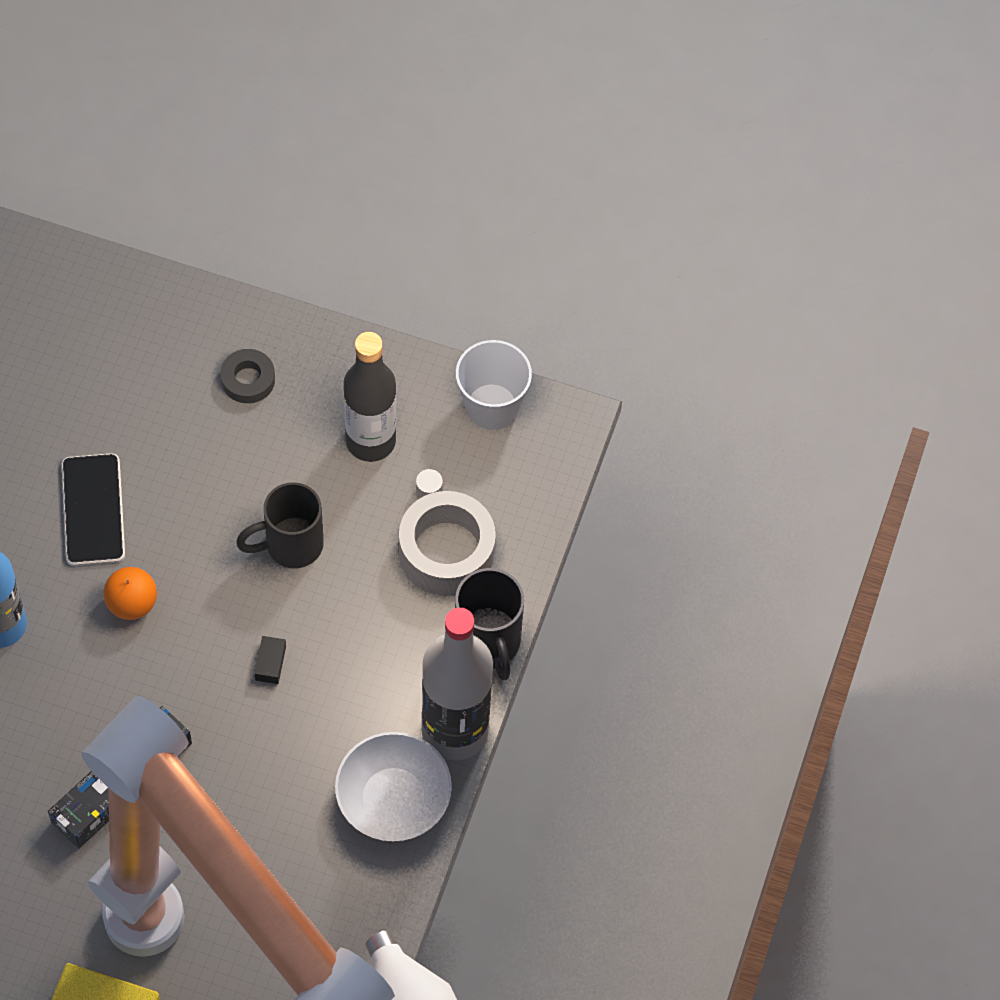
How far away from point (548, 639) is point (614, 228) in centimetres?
68.4

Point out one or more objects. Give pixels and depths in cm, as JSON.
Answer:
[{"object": "phone", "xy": [93, 509], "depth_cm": 342.2}, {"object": "bottle", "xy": [456, 689], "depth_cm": 313.2}]

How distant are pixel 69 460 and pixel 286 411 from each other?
263 mm

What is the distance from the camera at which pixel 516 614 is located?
3.35m

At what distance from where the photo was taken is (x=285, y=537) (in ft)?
10.94

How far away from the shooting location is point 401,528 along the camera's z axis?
3.38m

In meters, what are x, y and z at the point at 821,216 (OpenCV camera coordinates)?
(0.486, -0.428, 4.433)

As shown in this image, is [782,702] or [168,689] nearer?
[168,689]

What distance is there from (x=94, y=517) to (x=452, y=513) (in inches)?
16.43

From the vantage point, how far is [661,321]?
4343mm

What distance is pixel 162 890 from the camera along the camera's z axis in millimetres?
3080

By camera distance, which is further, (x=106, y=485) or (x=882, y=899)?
(x=882, y=899)

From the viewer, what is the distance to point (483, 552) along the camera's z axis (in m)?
3.37

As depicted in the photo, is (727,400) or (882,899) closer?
(882,899)

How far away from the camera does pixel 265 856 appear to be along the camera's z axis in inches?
127.88

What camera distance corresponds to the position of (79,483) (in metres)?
3.44

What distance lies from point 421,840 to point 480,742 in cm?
12.8

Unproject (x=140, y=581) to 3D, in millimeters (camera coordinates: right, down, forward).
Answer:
(-409, 93, 3333)
